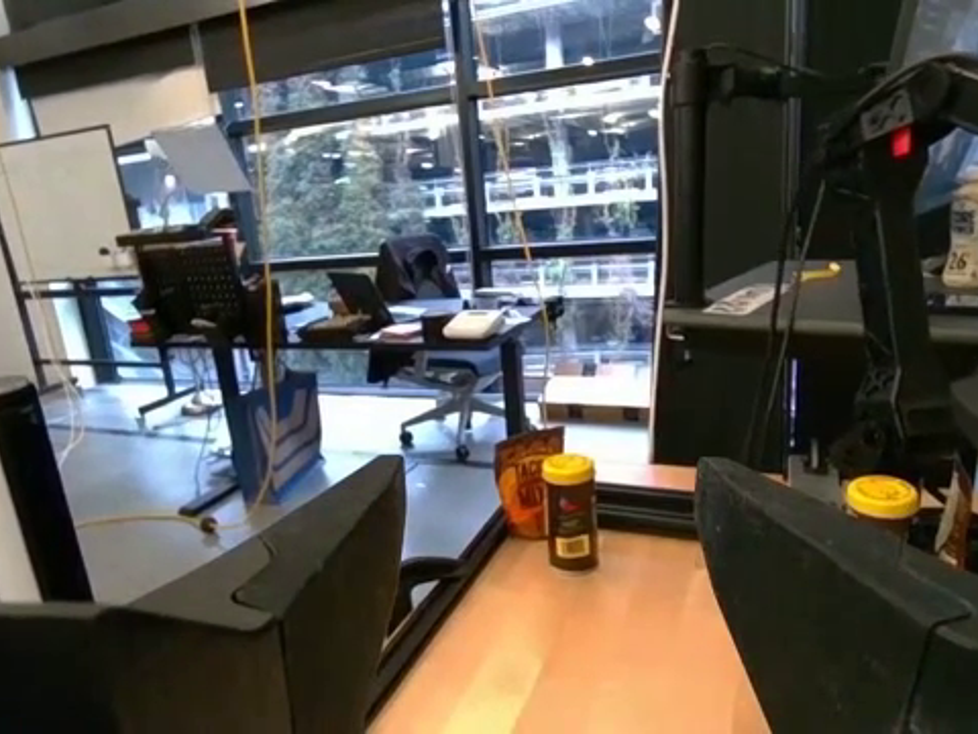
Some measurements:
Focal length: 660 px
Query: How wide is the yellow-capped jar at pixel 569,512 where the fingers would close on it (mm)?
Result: ~46 mm
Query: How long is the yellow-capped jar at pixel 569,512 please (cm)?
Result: ~11.3 cm
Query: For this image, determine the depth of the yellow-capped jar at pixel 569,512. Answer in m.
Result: ~0.623 m
